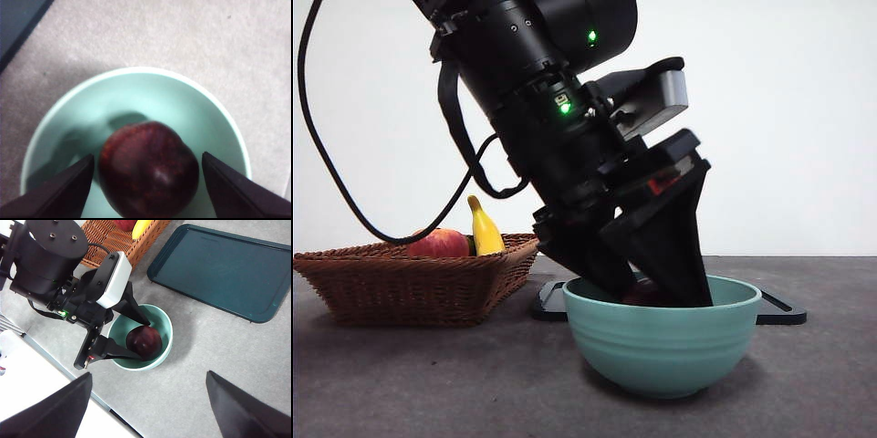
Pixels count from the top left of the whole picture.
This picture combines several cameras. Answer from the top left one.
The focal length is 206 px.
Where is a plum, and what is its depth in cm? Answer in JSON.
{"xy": [149, 169], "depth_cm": 10.4}
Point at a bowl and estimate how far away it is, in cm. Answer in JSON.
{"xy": [135, 97], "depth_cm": 15.2}
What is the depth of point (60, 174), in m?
0.096
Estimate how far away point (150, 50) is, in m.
0.187
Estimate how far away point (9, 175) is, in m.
0.149
